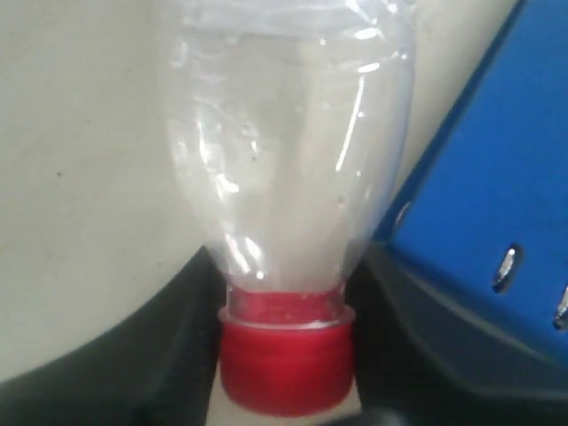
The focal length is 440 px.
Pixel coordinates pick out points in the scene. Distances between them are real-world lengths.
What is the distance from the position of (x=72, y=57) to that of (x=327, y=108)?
0.09m

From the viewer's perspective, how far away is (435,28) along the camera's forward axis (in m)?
0.15

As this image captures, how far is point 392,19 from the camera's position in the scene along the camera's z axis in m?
0.15

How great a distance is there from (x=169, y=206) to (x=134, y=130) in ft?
0.09

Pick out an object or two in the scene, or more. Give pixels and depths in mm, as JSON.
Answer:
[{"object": "red cap", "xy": [285, 368], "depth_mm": 97}]

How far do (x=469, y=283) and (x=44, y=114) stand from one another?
144 mm

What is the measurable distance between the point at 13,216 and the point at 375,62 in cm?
13.0

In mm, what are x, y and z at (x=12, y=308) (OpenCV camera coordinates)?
(-85, 36, 139)

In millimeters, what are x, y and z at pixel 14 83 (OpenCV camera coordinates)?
(-91, -37, 150)

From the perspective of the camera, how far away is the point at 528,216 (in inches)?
5.02

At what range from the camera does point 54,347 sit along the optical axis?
0.452ft

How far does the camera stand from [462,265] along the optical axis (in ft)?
0.41

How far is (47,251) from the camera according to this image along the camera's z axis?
0.466 feet

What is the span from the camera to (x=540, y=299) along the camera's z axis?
0.12m

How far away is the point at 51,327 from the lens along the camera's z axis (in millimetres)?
139
